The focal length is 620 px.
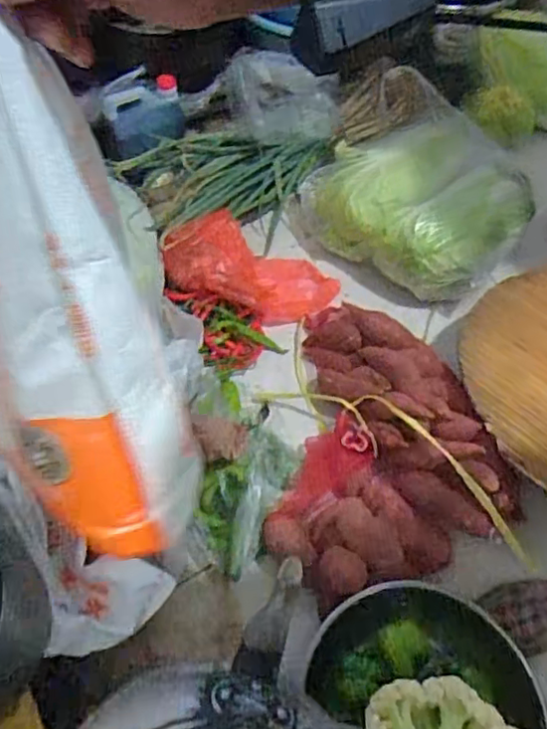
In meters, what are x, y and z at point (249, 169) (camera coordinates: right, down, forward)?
(-0.051, -0.397, 1.212)

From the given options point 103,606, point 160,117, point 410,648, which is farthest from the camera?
point 160,117

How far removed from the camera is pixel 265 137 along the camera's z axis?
1232 millimetres

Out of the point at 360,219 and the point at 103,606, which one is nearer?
the point at 103,606

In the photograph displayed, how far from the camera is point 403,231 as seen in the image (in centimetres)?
110.9

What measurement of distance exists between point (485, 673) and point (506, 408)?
35.3 cm

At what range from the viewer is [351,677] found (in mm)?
845

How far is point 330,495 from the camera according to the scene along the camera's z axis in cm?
96.6

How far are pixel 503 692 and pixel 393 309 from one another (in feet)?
2.023

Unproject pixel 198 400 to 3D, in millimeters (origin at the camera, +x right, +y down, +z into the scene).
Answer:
(-124, 54, 1009)

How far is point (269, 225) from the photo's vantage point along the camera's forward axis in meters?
1.268

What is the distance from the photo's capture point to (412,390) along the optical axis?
97.6 cm

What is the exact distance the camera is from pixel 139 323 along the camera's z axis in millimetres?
381

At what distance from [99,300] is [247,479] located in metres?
0.617

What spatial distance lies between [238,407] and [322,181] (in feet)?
1.751

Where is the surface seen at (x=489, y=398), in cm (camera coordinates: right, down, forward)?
(32.2, 4.6, 95.0)

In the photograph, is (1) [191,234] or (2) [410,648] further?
(1) [191,234]

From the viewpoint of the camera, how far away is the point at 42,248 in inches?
12.14

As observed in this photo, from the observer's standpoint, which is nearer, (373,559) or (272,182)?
(373,559)

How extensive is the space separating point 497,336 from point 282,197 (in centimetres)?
52.0

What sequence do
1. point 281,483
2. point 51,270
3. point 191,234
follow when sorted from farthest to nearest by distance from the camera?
point 191,234 > point 281,483 > point 51,270

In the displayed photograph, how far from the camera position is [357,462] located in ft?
3.256

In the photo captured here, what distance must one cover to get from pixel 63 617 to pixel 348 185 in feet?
2.813
